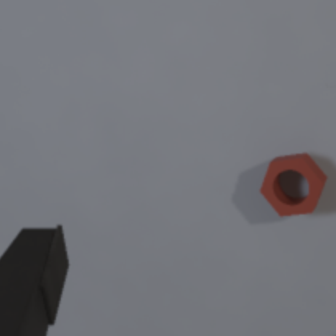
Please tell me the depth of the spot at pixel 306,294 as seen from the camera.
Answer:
297 mm
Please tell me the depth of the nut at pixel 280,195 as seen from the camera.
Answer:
283 mm
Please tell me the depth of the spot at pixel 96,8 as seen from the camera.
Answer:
309 mm
